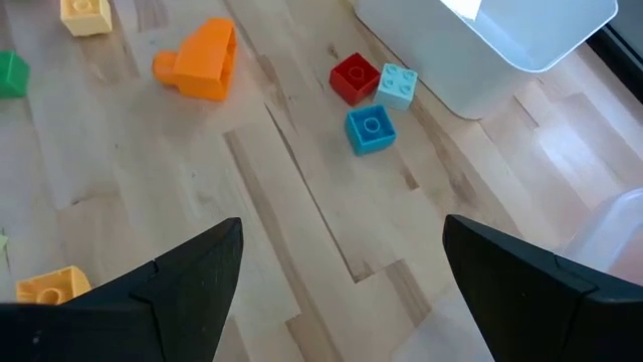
> Turn this picture upside down. Is the red brick at (354, 77) then on the right or left of the orange brick at (199, 60)?
left
> Sweeping your gaze from the left side of the picture, which of the orange brick at (199, 60) or the red brick at (354, 77) would you notice earlier?
the orange brick
